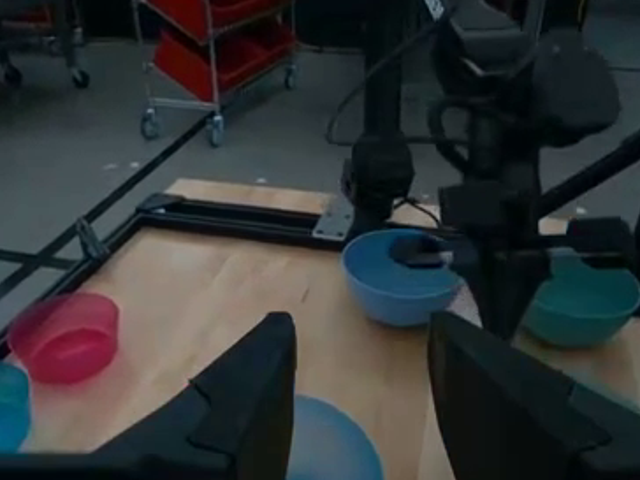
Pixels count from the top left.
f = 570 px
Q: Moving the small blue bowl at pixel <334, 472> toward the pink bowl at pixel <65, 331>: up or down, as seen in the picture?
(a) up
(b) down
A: a
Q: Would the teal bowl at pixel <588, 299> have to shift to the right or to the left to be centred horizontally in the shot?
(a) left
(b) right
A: a
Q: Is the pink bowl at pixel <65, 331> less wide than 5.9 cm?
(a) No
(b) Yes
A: a
